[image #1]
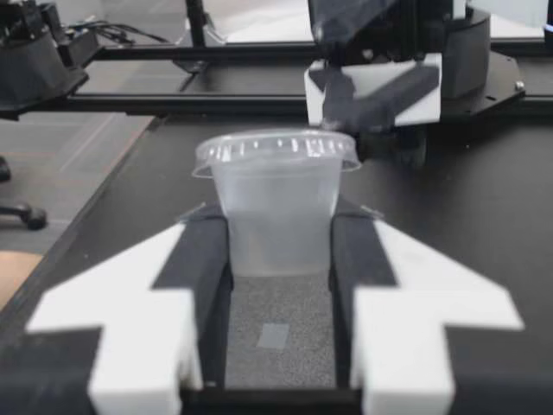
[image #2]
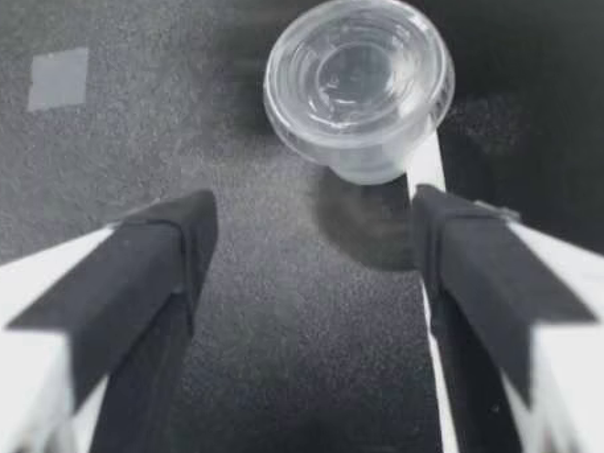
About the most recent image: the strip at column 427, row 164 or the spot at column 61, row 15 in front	The strip at column 427, row 164.
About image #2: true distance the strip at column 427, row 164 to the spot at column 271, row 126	5 centimetres.
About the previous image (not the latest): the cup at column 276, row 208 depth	10 centimetres.
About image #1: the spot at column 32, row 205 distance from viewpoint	189 centimetres.
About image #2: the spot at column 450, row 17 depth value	24 centimetres.
